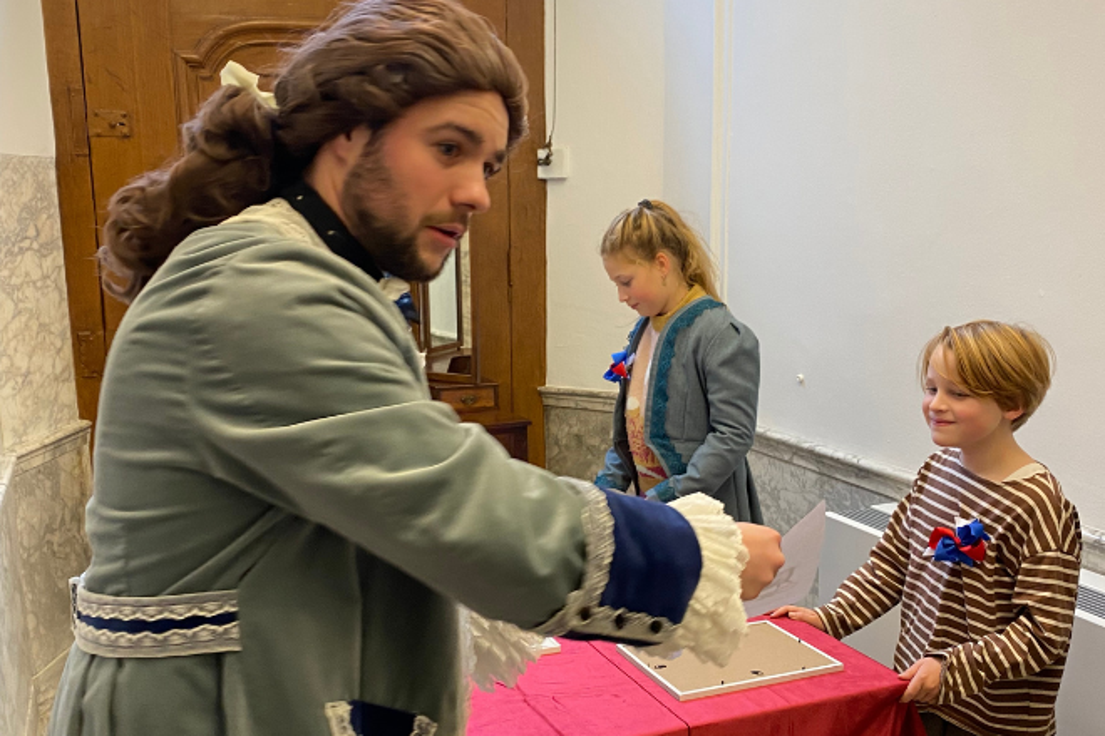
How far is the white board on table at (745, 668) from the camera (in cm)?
153.1
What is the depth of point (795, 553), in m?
1.788
